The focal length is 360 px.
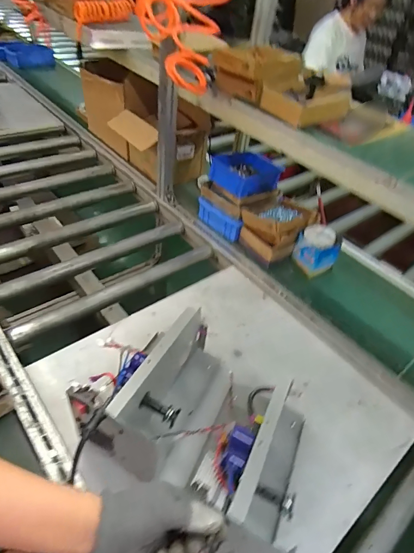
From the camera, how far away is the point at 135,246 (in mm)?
1109

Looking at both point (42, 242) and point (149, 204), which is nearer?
point (42, 242)

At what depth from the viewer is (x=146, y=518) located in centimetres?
34.0

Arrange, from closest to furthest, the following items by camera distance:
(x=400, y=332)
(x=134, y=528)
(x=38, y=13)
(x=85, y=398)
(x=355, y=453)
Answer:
(x=134, y=528), (x=85, y=398), (x=355, y=453), (x=400, y=332), (x=38, y=13)

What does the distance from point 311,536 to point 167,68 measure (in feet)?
3.037

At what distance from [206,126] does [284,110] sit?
428mm

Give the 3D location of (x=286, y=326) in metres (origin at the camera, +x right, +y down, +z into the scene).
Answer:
(0.195, 0.124, 0.886)

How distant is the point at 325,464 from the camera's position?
66.2 cm

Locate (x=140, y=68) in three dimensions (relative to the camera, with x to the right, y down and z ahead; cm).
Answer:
(-20.0, -62.3, 108.2)

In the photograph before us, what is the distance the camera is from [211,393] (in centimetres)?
72.1

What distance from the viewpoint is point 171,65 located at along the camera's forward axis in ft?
2.571

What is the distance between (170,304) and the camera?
35.15 inches

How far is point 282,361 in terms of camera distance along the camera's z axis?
803 mm

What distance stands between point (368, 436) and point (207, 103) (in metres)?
0.849

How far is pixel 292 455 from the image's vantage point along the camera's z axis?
648mm

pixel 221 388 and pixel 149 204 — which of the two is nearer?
pixel 221 388

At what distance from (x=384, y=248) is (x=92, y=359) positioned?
3.480ft

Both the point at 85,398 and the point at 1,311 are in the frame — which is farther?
the point at 1,311

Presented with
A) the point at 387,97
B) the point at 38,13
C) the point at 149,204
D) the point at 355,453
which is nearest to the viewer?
the point at 355,453

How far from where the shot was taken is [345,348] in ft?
2.842

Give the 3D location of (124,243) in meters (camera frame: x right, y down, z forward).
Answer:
(-0.250, -0.100, 1.093)

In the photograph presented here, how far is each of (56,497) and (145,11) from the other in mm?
982

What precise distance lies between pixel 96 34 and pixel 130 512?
1.355 metres
